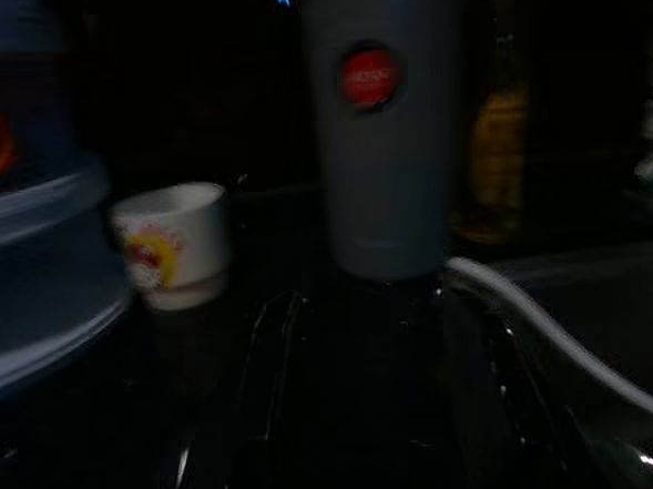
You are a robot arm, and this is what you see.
Compute the depth of the red round label near [369, 78] in camera coordinates. Use centimetres.

Seen from the camera, the red round label near [369, 78] lies at a depth of 33.0 centimetres.

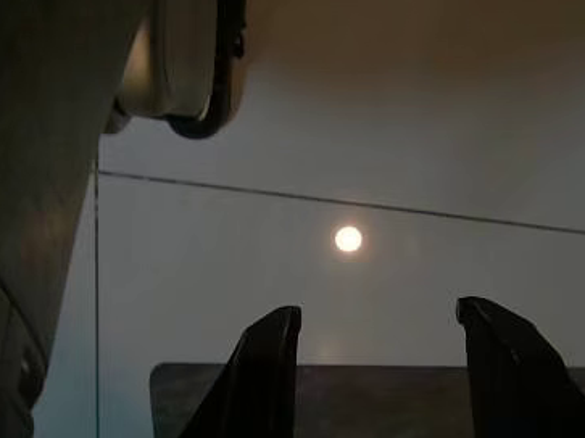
Compute the depth of pixel [411, 379] in camera coordinates. Use centimetres.

Seen from the camera, pixel [411, 379] lies at a depth of 74.8 centimetres.

